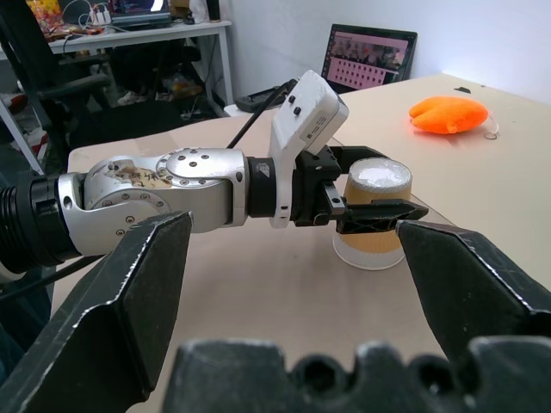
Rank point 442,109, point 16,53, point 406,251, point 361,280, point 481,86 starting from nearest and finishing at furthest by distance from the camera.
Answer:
point 406,251, point 361,280, point 442,109, point 481,86, point 16,53

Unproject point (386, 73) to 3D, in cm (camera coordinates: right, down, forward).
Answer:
(32.1, -36.4, 94.6)

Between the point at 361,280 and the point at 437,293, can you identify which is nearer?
the point at 437,293

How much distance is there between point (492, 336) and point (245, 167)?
197 millimetres

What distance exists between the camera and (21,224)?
8.17 inches

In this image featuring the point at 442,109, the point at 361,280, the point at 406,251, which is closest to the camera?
the point at 406,251

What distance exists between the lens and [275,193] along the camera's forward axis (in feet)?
0.81

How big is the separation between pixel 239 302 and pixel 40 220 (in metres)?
0.16

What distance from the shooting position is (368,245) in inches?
12.09

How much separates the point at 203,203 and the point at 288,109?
0.288ft

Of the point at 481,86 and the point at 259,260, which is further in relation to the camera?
the point at 481,86

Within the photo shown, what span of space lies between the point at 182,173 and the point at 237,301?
5.12 inches

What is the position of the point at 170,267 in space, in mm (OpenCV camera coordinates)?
(-24, 15, 82)

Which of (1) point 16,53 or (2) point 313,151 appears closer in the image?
(2) point 313,151

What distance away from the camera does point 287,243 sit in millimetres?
355

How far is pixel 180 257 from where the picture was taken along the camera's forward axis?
0.301 ft

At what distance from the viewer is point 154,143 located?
561 mm

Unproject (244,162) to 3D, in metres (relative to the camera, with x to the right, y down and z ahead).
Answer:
(-0.019, -0.031, 0.246)

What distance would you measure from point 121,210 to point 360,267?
0.22 m

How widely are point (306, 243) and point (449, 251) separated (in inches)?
10.99

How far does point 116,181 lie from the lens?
21.5 cm

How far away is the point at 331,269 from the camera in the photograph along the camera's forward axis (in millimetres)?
325

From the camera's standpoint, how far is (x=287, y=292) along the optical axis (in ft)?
1.00
